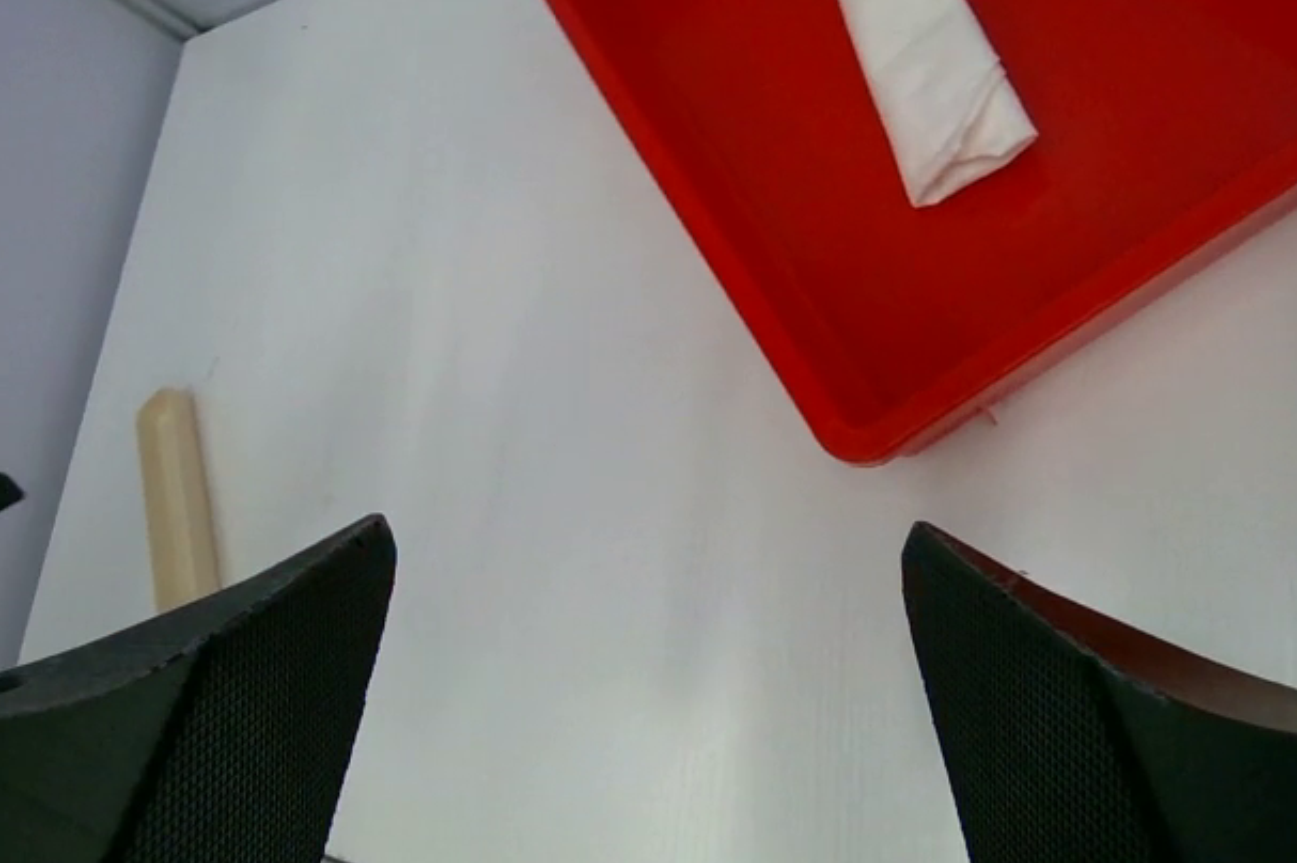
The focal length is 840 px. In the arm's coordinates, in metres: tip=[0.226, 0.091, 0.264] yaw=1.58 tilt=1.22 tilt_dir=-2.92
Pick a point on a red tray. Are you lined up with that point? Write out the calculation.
Red tray: at (1167, 41)
Going straight down, the gripper lands at: (954, 611)
Gap right in the picture: about 0.114 m
Gap up in the picture: about 0.239 m
Picture right, in the arm's axes = (cos(yaw), sin(yaw)) = (cos(1.58), sin(1.58)) = (-0.009, 1.000)
Picture up, in the arm's axes = (-sin(yaw), cos(yaw)) = (-1.000, -0.009)
Move = gap right * picture right + gap up * picture up = 0.114 * (-0.009, 1.000) + 0.239 * (-1.000, -0.009) = (-0.240, 0.112) m
Target = tip + move = (0.226, 0.091) + (-0.240, 0.112) = (-0.014, 0.203) m
Length of the move = sqrt((-0.240)^2 + 0.112^2) = 0.265 m
Lined up (within 0.02 m)? 0.265 >= 0.02, so no
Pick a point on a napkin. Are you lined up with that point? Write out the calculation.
Napkin: at (954, 116)
Going straight down, the gripper lands at: (954, 611)
Gap right in the picture: about 0.027 m
Gap up in the picture: about 0.216 m
Picture right, in the arm's axes = (cos(yaw), sin(yaw)) = (cos(1.58), sin(1.58)) = (-0.009, 1.000)
Picture up, in the arm's axes = (-sin(yaw), cos(yaw)) = (-1.000, -0.009)
Move = gap right * picture right + gap up * picture up = 0.027 * (-0.009, 1.000) + 0.216 * (-1.000, -0.009) = (-0.216, 0.025) m
Target = tip + move = (0.226, 0.091) + (-0.216, 0.025) = (0.010, 0.116) m
Length of the move = sqrt((-0.216)^2 + 0.025^2) = 0.217 m
Lined up (within 0.02 m)? 0.217 >= 0.02, so no
